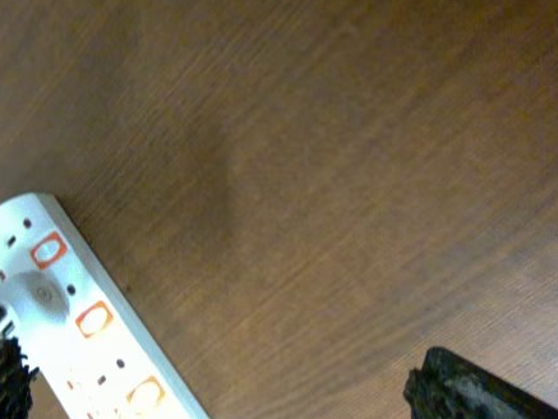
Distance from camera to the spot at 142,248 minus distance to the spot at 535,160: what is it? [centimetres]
By about 4.3 centimeters.
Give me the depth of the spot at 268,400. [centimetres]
About 23.8 centimeters.
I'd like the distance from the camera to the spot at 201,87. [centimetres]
About 25.6 centimeters from the camera.
